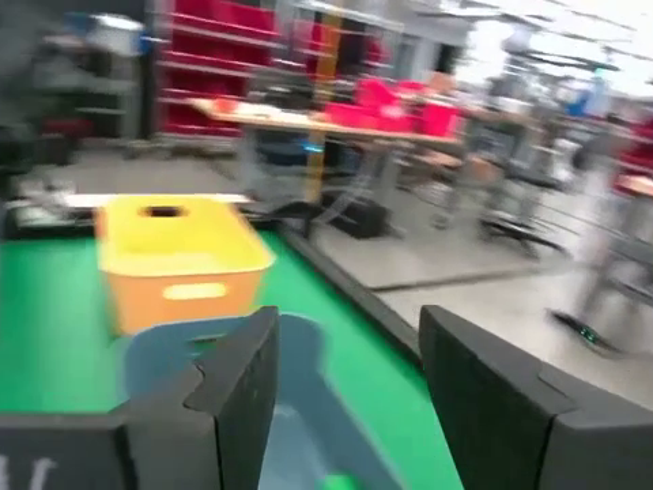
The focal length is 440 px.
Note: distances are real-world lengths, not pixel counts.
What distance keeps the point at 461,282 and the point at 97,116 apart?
3.095 m

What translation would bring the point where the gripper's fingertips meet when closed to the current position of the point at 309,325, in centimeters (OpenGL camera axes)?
(-1.8, -3.8, -20.0)

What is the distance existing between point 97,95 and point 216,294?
12.333ft

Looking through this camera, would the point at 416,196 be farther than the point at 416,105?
Yes

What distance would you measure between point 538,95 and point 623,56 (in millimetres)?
1037

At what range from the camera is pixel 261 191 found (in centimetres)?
323.9

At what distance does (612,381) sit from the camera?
6.443ft

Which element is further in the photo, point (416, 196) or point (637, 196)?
point (416, 196)

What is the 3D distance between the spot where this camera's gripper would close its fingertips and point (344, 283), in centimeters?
39.9

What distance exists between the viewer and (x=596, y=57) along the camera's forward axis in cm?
390.3

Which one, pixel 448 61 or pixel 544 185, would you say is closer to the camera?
pixel 544 185

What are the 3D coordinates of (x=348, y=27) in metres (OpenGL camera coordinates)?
(0.176, 1.766, -3.584)

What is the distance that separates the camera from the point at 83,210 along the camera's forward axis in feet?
1.825

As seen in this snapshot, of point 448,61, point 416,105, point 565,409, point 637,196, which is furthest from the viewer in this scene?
point 448,61

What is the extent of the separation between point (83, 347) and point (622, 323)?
2805 mm

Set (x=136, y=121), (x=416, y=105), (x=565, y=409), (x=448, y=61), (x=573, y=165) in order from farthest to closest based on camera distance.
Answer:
(x=448, y=61) → (x=136, y=121) → (x=573, y=165) → (x=416, y=105) → (x=565, y=409)

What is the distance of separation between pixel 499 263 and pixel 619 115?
1822mm

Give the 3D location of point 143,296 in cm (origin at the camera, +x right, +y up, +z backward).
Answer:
(-14.6, -4.1, -34.2)

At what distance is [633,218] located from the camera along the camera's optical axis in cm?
215.9

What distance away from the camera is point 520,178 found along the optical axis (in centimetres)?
334.9

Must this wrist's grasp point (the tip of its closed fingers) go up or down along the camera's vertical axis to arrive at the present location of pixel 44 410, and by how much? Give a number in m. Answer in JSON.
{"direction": "down", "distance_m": 0.094}

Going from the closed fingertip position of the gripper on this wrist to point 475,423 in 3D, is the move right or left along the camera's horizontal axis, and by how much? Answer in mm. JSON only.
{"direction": "right", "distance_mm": 21}

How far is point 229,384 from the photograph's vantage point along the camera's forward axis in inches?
2.54

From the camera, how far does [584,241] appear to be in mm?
3620

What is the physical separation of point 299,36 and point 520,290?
261.6 centimetres

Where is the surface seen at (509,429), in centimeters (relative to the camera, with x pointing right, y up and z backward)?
(2.8, -2.8, -6.8)

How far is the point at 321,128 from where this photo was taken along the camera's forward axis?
238.1 centimetres
